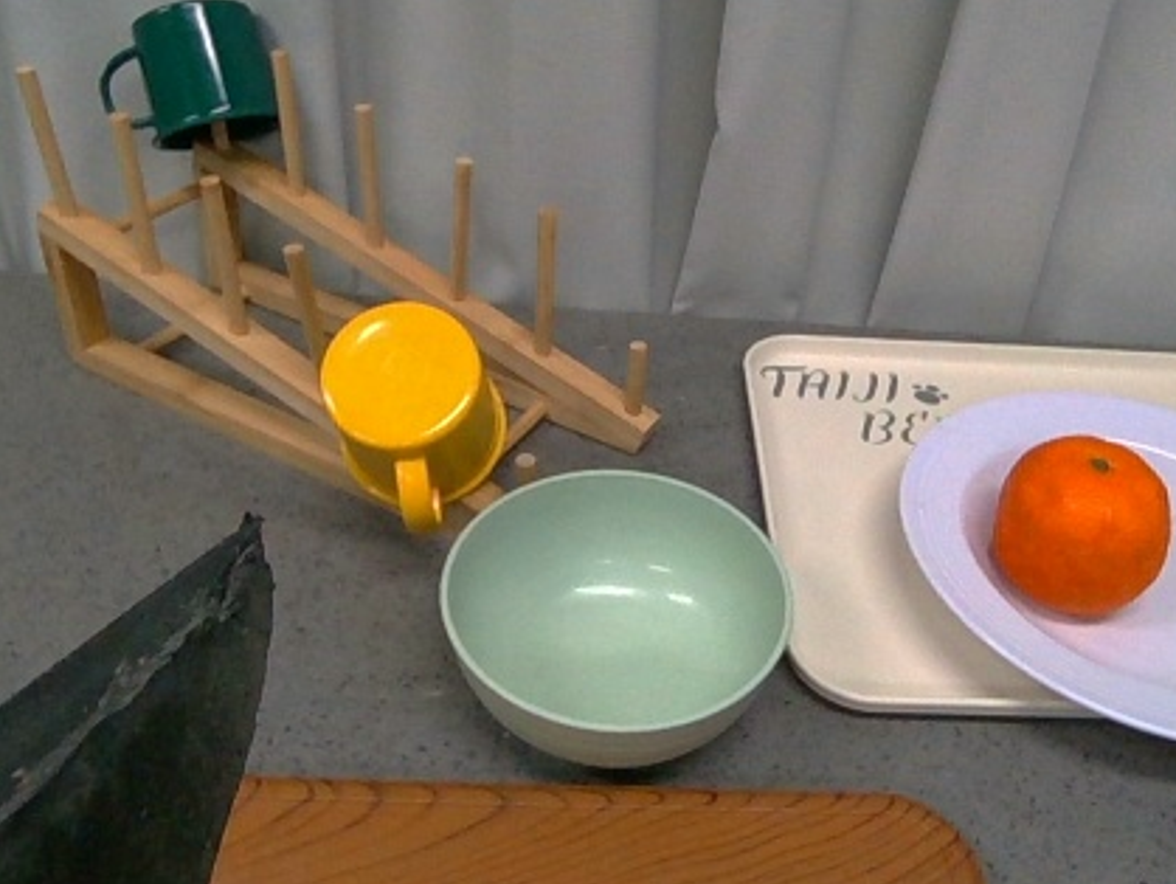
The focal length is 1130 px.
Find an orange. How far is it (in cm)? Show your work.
Pixel: (1081, 541)
Endpoints: (1062, 612), (1105, 440)
Span in pixels = sqrt((1105 - 1062)^2 + (612 - 440)^2) = 177 px
Real span: about 7.8 cm
Depth = focal length * real span / span in pixels = 1130 * 7.8 / 177 = 49.8 cm
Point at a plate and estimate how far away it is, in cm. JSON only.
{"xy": [1138, 663], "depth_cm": 49.2}
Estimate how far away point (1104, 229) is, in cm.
68.5
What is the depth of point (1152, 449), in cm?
59.7
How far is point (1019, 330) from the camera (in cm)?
72.3
